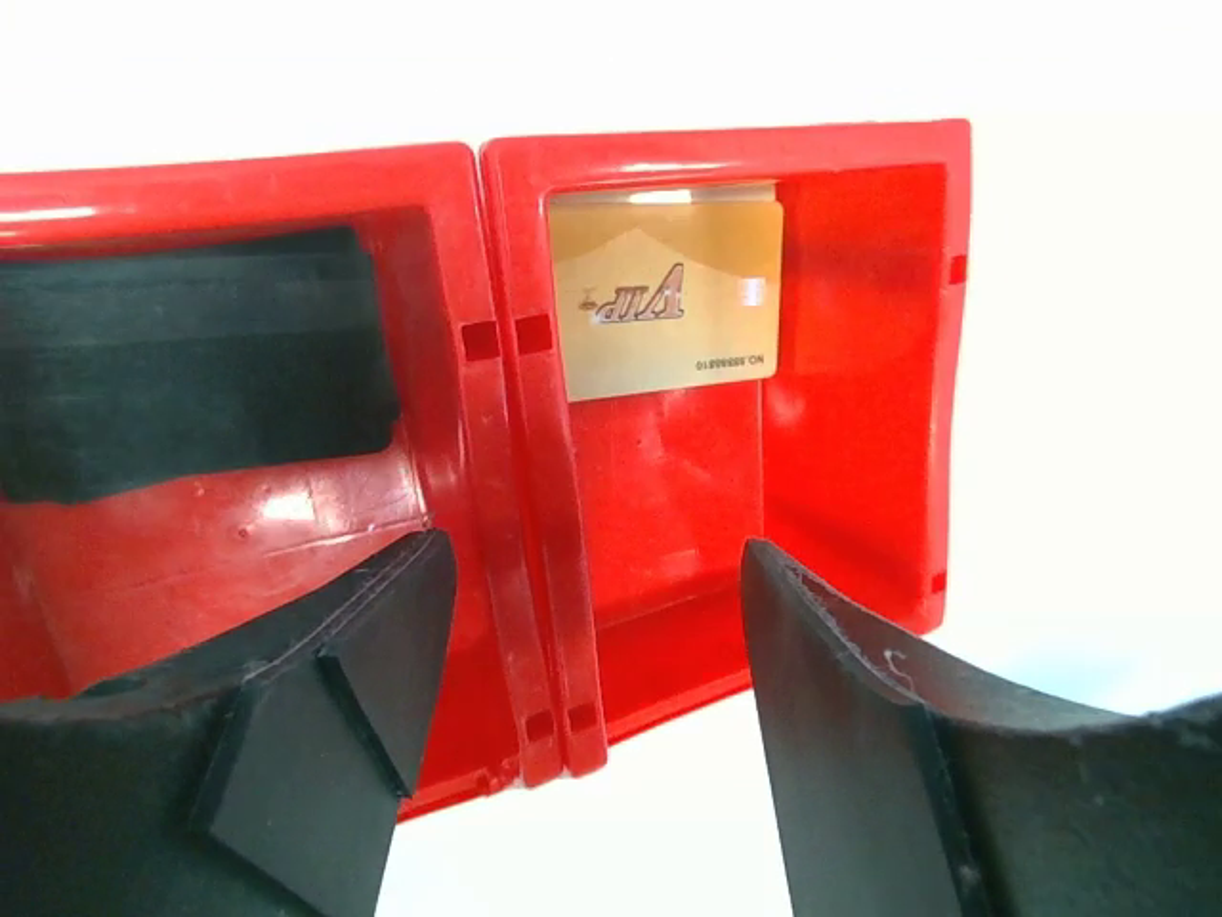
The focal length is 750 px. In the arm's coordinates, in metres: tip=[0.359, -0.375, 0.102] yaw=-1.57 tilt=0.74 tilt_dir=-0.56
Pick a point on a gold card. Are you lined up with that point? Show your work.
Gold card: at (669, 287)
Going straight down, the gripper lands at: (574, 529)
Gap right in the image ≈ 0.053 m
Gap up in the image ≈ 0.045 m
Image right, in the arm's axes = (cos(yaw), sin(yaw)) = (cos(-1.57), sin(-1.57)) = (0.001, -1.000)
Image up, in the arm's axes = (-sin(yaw), cos(yaw)) = (1.000, 0.001)
Move = gap right × image right + gap up × image up = 0.053 × (0.001, -1.000) + 0.045 × (1.000, 0.001) = (0.045, -0.053) m
New position = tip + move = (0.359, -0.375) + (0.045, -0.053) = (0.404, -0.428) m
Distance to move = √(0.045² + (-0.053)²) = 0.070 m
Lined up (within 0.02 m)? 0.070 ≥ 0.02, so no
